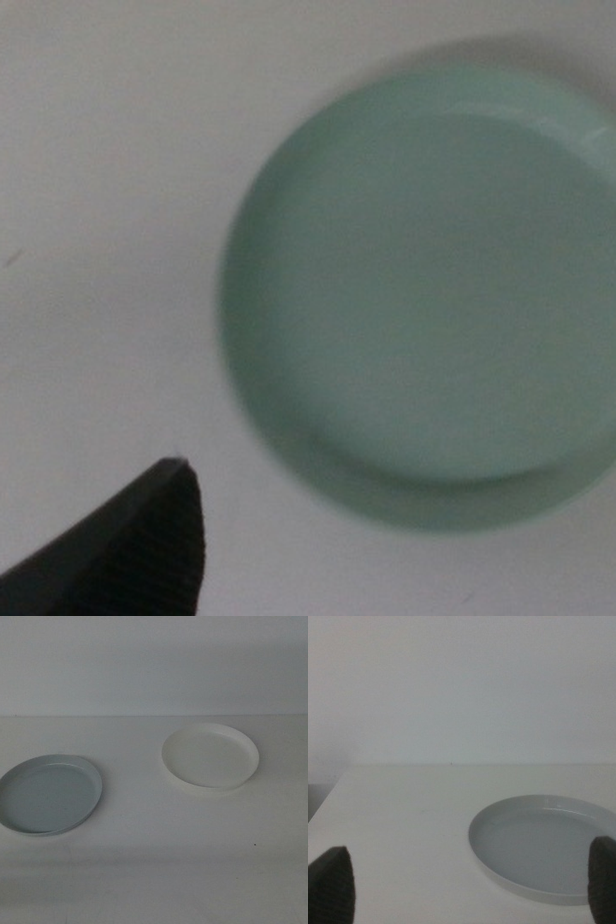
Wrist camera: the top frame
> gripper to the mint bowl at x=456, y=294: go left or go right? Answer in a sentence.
That's right.
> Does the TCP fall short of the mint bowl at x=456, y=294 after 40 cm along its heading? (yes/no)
no
